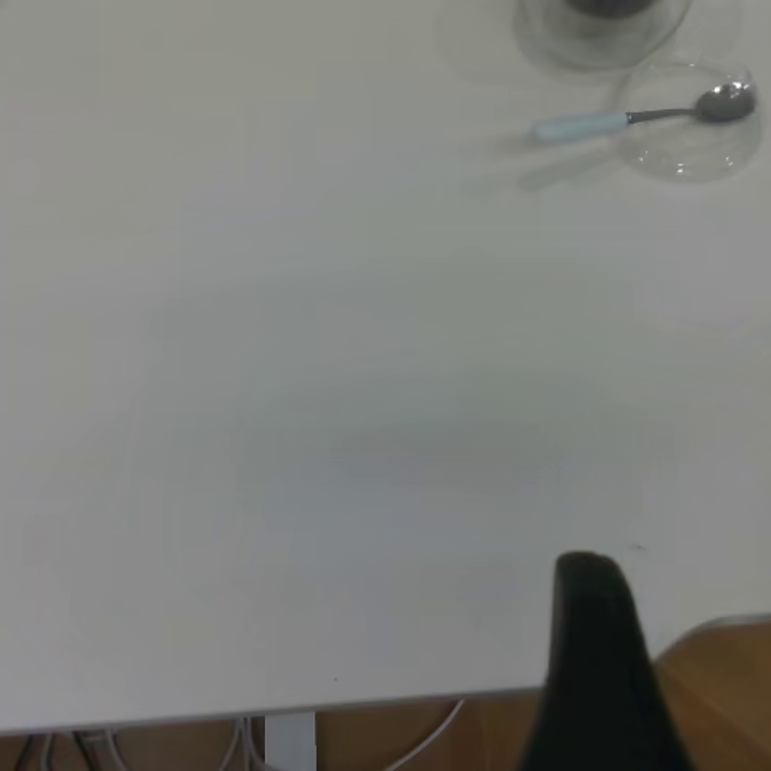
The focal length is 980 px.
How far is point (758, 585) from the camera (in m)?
0.47
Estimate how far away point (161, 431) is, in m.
0.51
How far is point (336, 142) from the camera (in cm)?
58.7
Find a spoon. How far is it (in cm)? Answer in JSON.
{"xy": [728, 103], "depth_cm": 58.1}
